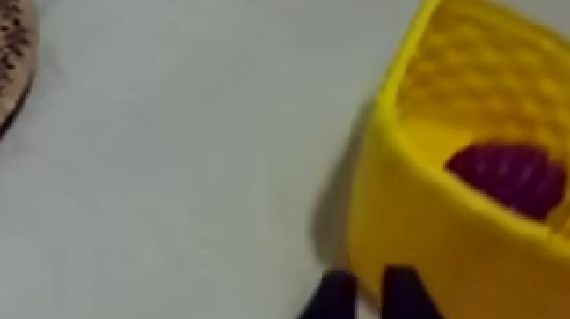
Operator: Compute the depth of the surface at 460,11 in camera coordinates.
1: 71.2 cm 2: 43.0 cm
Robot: 2: 43.0 cm
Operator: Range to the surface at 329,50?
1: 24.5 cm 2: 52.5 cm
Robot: 2: 52.5 cm
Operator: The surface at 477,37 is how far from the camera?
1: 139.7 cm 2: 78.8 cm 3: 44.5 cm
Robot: 3: 44.5 cm
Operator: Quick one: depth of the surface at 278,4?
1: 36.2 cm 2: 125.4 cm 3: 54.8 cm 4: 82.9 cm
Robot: 3: 54.8 cm
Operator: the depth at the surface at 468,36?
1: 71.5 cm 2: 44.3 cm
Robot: 2: 44.3 cm
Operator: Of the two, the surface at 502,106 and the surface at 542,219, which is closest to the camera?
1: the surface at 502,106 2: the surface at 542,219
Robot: 2: the surface at 542,219
